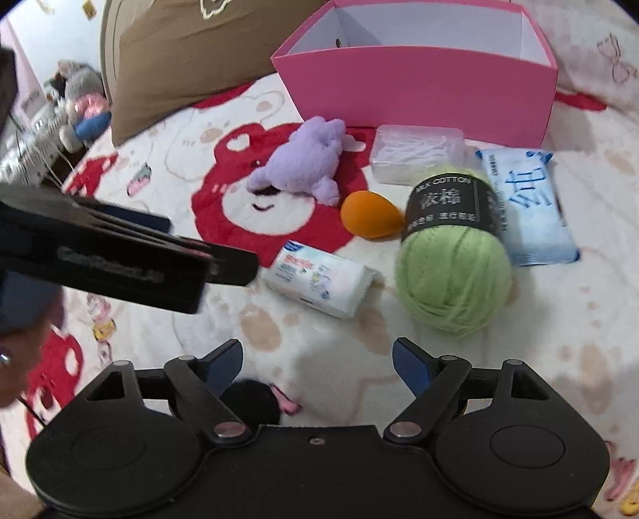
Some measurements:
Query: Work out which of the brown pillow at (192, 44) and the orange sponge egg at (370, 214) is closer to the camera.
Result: The orange sponge egg.
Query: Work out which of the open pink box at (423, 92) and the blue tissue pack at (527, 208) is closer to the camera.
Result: The blue tissue pack.
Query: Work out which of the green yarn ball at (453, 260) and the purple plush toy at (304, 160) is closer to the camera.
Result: The green yarn ball.
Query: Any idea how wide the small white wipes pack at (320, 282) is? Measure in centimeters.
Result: 4.8 cm.
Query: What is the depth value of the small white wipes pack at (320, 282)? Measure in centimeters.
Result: 23.9 cm.
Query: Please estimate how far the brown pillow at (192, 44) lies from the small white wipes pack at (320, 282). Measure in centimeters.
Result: 53.3 cm.
